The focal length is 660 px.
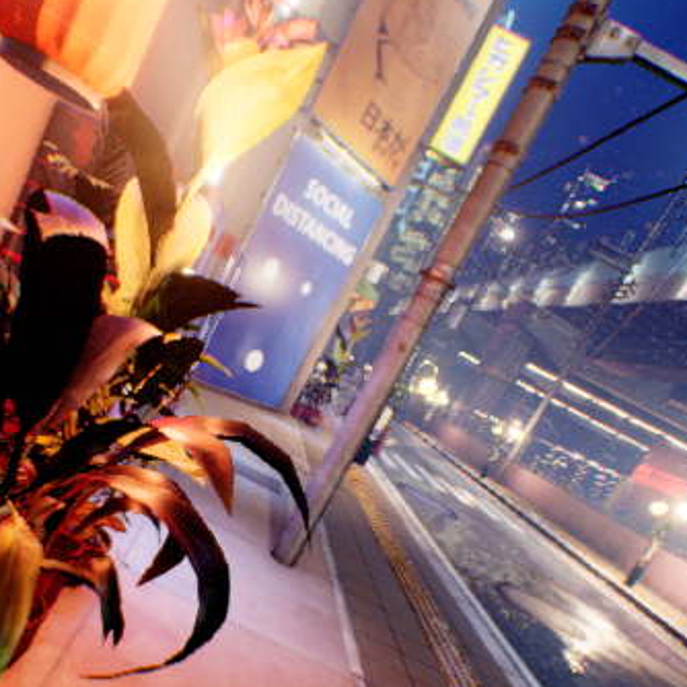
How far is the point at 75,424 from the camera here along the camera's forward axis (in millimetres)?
2157

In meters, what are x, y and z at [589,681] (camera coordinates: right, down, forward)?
(2.58, 3.62, 7.01)

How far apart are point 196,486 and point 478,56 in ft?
39.2

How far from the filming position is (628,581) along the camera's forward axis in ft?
50.4

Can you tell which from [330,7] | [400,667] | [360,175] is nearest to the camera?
[400,667]

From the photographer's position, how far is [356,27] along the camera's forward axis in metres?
11.5

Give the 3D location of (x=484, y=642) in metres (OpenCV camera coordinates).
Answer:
(1.21, 2.62, 5.65)

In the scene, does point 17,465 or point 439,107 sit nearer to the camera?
point 17,465

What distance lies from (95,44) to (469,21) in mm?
12573

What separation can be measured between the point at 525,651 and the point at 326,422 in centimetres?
1018

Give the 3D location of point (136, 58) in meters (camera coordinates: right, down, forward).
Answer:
(-0.63, -0.83, 2.07)

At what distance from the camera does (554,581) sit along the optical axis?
40.6 ft

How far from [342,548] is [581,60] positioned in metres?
4.19

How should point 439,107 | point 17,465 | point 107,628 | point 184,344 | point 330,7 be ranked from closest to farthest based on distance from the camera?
point 17,465 → point 107,628 → point 184,344 → point 330,7 → point 439,107

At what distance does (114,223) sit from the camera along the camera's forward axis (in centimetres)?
264

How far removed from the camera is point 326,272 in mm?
12879

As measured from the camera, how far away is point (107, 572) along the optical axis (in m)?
1.85

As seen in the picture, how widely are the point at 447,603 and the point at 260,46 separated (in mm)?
5297

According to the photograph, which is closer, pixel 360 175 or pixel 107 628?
pixel 107 628

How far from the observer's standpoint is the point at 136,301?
243 centimetres

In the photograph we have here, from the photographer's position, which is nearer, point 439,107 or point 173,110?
point 173,110

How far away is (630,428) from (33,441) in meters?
62.0

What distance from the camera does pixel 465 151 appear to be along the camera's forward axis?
48.8 ft
